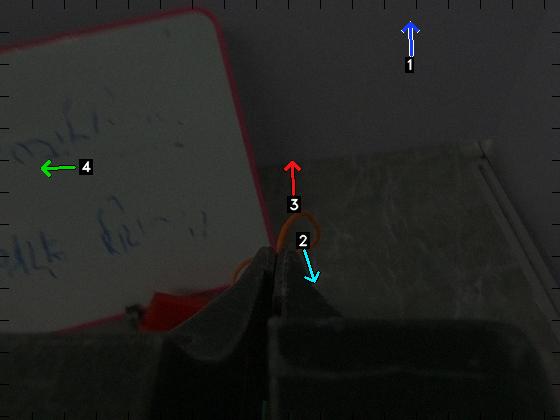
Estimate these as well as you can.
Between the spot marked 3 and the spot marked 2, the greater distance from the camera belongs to the spot marked 3.
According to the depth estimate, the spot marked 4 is 45 cm from the camera.
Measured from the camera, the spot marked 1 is 51 cm away.
